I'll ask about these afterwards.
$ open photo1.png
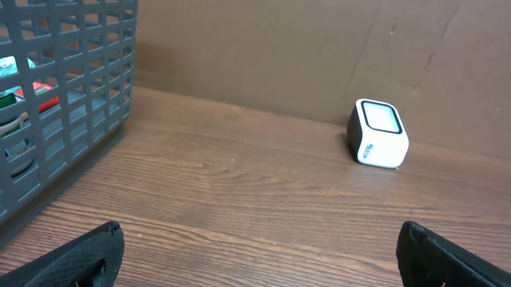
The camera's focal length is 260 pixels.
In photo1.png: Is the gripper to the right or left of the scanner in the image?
left
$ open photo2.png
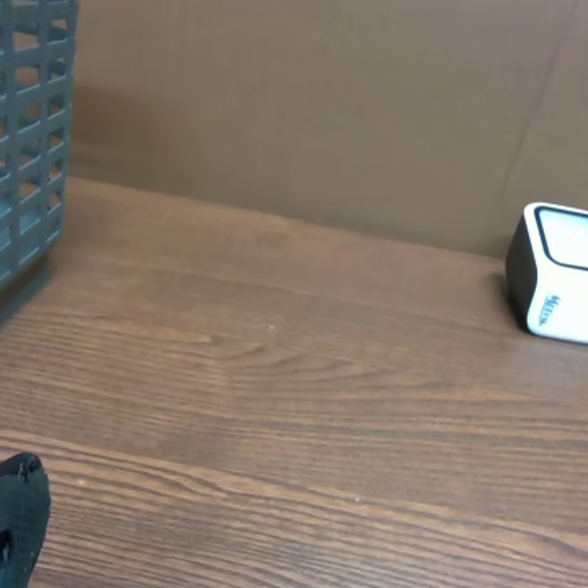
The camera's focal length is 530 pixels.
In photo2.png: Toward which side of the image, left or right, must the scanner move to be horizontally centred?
left
